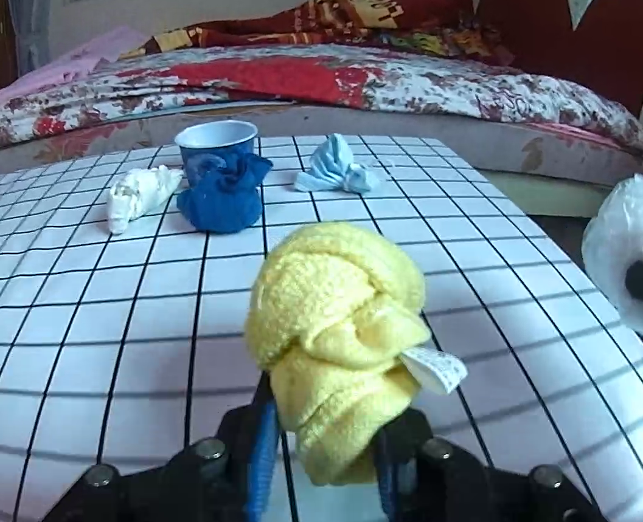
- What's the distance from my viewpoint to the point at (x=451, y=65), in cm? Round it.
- 96 cm
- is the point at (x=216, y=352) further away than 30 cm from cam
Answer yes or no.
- no
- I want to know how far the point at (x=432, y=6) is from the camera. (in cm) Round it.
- 113 cm
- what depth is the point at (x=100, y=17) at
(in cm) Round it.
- 139 cm
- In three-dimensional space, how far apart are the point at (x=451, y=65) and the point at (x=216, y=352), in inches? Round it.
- 43 in
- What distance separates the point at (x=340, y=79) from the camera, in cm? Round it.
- 54 cm
